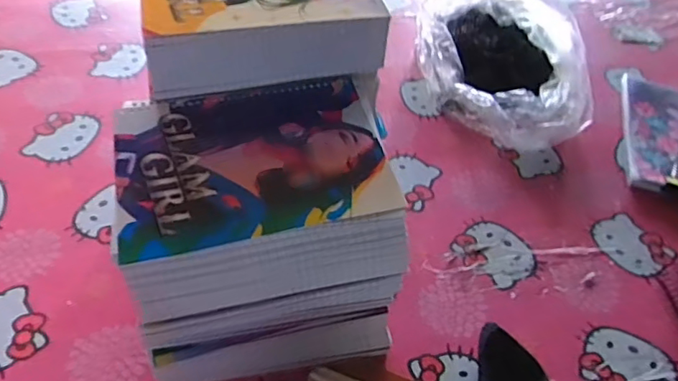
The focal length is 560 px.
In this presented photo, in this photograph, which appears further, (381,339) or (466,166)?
(466,166)

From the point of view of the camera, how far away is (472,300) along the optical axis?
1.847 ft

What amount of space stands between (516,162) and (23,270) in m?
0.549

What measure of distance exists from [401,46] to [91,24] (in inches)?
17.99

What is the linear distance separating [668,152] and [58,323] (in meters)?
0.722

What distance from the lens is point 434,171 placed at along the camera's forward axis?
668 millimetres

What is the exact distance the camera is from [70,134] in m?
0.675

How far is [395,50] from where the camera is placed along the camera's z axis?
82.1 centimetres

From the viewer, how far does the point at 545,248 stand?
2.001 ft

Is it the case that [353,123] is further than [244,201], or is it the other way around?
[353,123]

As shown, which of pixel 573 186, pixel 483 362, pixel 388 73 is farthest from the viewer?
pixel 388 73

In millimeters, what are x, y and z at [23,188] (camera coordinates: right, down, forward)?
(-340, -4, 619)

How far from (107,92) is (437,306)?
0.489m

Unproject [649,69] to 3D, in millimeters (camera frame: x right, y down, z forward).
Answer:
(503, -197, 881)

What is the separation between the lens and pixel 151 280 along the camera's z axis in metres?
0.380

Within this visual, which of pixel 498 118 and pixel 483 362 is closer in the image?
pixel 483 362

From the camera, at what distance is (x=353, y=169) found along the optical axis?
1.402 feet

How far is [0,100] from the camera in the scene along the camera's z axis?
708mm

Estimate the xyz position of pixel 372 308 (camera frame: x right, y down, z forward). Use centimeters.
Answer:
(2.9, 9.7, 47.5)

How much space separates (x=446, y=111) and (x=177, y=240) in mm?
457

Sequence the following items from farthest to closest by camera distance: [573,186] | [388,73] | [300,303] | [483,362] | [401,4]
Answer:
[401,4]
[388,73]
[573,186]
[483,362]
[300,303]

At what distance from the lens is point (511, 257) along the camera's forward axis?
59.8 cm

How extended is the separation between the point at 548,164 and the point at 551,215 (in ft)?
0.258
